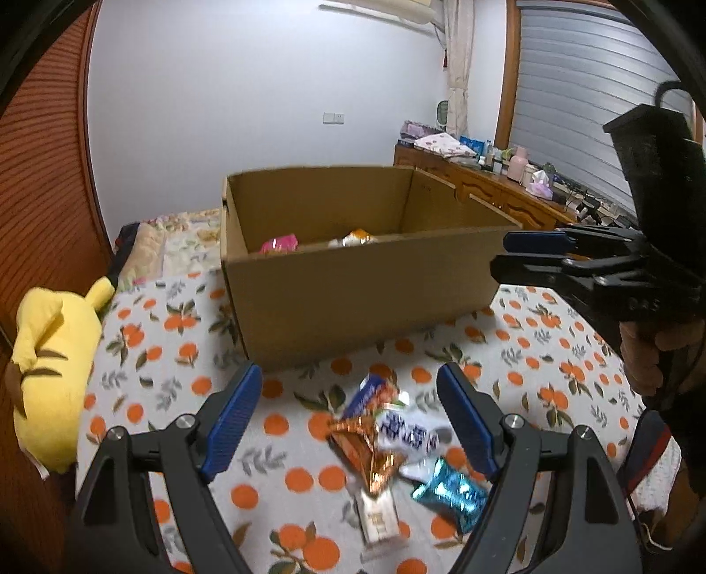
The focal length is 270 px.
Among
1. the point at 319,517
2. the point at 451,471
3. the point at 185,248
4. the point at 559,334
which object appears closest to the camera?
the point at 319,517

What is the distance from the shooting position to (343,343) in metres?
0.244

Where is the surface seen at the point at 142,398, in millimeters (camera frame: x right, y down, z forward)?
(-193, 98, 182)

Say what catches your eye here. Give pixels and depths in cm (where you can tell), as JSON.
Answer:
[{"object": "teal packet", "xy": [449, 492], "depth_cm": 14.1}, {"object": "open cardboard box", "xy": [353, 287], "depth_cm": 20.3}, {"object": "white-blue packet", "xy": [410, 434], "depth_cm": 17.6}, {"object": "orange foil packet", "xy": [366, 446], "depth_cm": 16.4}, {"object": "wooden dresser", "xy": [486, 194], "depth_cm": 142.1}, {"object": "yellow plush toy", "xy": [48, 353]}]

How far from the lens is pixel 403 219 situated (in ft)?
1.530

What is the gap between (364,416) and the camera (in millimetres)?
190

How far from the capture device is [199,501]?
42 mm

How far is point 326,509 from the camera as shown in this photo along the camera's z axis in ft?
0.465

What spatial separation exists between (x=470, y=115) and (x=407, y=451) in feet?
7.768

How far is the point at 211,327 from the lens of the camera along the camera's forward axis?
0.266 meters

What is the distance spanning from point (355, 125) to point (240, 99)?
927 millimetres

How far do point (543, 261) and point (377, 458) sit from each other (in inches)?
6.34

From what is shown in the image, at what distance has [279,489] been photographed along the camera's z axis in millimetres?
150

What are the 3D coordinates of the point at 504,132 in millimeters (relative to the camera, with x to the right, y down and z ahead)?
(1131, -1180, 1496)

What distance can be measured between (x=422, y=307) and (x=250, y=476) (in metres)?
0.216

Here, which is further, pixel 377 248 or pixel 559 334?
pixel 559 334

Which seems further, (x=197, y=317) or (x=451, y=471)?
(x=197, y=317)

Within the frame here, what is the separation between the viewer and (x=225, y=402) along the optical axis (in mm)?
82
